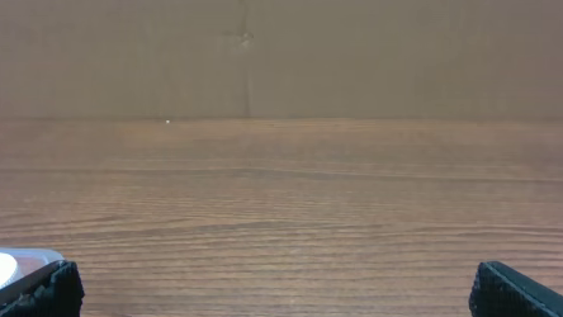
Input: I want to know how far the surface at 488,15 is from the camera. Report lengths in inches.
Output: 21.5
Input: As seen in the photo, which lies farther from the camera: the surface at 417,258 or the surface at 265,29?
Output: surface at 265,29
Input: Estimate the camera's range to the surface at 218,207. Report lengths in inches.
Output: 17.4
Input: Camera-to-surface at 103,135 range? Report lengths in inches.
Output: 24.1
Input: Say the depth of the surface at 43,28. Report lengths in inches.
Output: 23.5
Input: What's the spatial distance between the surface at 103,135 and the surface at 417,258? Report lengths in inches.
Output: 18.7
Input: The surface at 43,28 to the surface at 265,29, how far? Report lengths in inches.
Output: 13.3
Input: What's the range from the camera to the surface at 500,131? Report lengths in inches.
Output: 22.7
